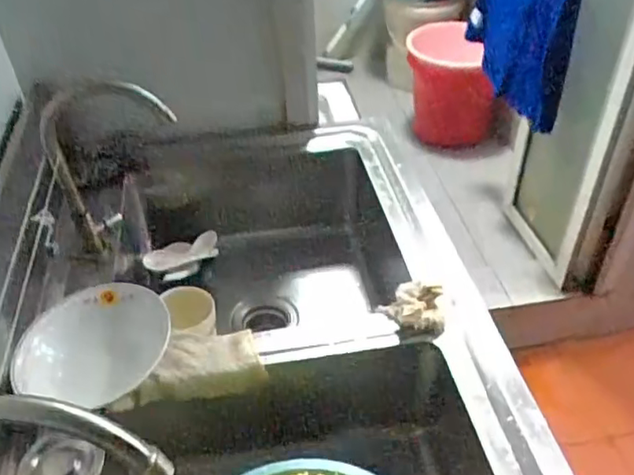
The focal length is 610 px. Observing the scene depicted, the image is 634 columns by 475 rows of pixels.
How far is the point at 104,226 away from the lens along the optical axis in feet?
2.670

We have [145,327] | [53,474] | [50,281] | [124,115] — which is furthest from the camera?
[124,115]

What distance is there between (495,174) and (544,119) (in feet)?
0.631

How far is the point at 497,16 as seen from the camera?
4.306 ft

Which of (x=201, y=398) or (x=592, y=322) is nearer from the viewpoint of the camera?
(x=201, y=398)

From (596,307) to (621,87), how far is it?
2.097 feet

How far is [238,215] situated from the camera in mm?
1072

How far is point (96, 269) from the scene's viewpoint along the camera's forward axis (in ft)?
2.623

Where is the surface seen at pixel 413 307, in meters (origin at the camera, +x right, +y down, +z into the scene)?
(0.111, 0.080, 0.698)

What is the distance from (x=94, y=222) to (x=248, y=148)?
0.282 metres

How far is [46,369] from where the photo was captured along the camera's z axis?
2.098 feet

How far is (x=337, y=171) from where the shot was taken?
1036 mm

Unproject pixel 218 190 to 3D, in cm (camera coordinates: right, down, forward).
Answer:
(-16.9, -8.0, 103.7)

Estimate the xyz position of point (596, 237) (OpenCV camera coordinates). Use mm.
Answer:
(619, 1, 1340)

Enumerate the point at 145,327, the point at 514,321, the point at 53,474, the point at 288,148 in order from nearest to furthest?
the point at 53,474 < the point at 145,327 < the point at 288,148 < the point at 514,321

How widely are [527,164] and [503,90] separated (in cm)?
26.2

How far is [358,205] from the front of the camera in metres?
1.131

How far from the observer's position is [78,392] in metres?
0.655

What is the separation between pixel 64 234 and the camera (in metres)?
0.759

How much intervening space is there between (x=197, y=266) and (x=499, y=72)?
88.4 centimetres

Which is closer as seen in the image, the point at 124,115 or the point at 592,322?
the point at 124,115

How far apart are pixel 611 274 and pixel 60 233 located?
123.1 cm

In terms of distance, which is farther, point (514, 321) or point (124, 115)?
point (514, 321)
